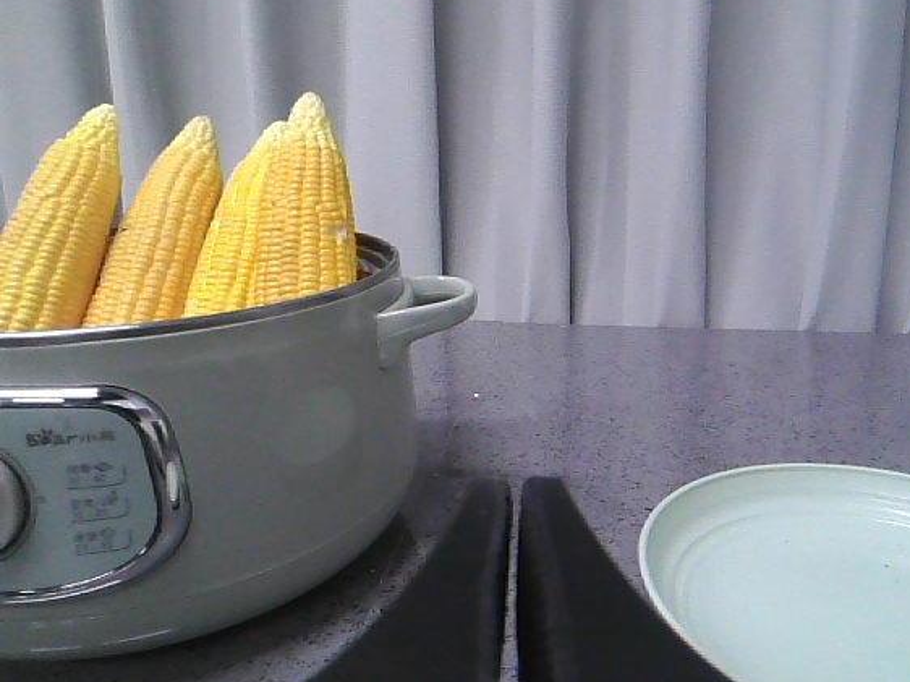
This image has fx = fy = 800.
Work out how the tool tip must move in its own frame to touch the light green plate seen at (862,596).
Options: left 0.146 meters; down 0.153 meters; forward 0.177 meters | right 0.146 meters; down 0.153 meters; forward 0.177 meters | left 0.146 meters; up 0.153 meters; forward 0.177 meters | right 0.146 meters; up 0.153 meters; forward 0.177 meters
right 0.146 meters; down 0.153 meters; forward 0.177 meters
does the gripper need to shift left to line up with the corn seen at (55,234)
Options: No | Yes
Yes
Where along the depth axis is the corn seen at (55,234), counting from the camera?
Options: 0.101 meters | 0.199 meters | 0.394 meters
0.394 meters
